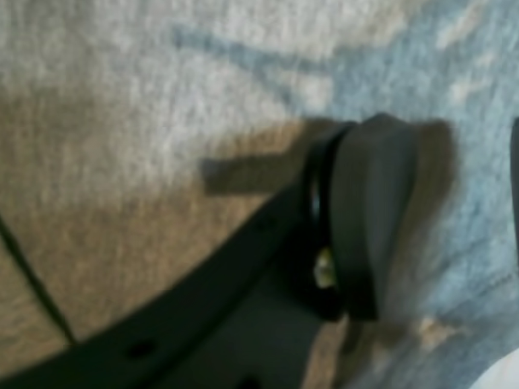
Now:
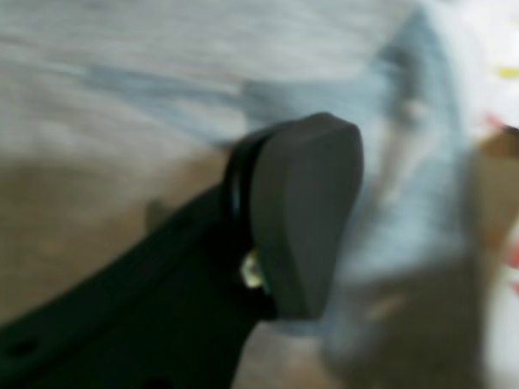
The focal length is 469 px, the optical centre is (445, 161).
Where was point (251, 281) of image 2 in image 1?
on the gripper
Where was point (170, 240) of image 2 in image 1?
on the gripper
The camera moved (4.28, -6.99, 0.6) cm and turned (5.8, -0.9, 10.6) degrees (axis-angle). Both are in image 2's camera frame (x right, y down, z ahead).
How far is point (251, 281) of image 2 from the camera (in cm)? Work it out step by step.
Same point in image 1: it moves with the camera, so can't triangulate
Estimated depth ≈ 8.0 cm
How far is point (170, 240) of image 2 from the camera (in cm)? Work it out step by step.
Same point in image 1: it moves with the camera, so can't triangulate
Estimated depth ≈ 7.1 cm
